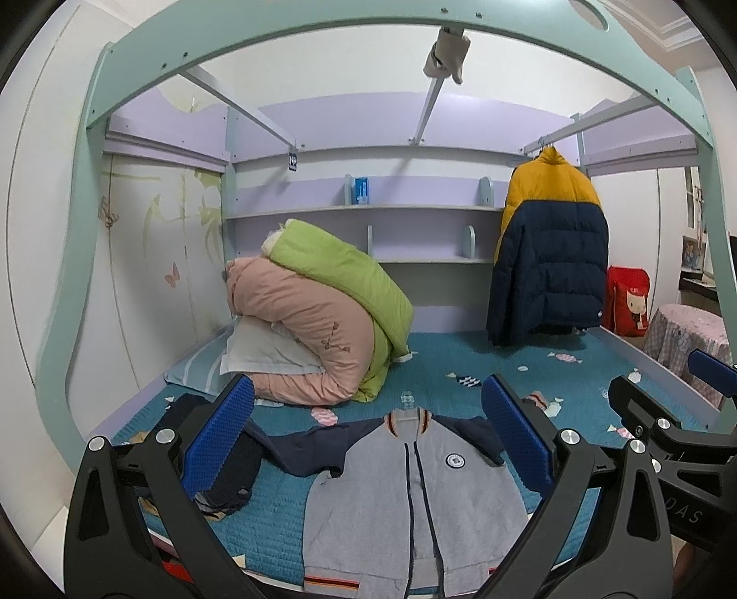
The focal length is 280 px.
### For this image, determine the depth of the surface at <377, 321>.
0.904 m

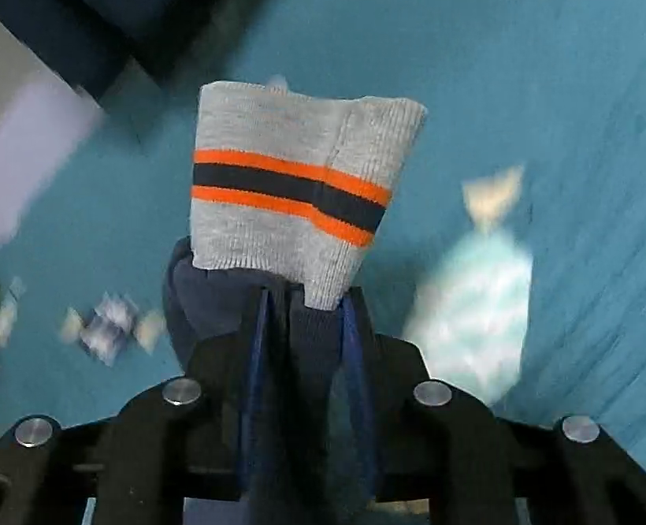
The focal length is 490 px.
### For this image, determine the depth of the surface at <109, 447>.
0.065 m

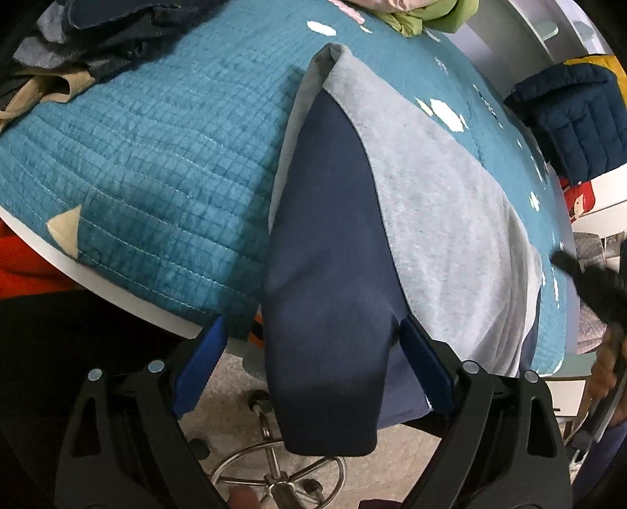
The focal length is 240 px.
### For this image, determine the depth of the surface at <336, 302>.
0.102 m

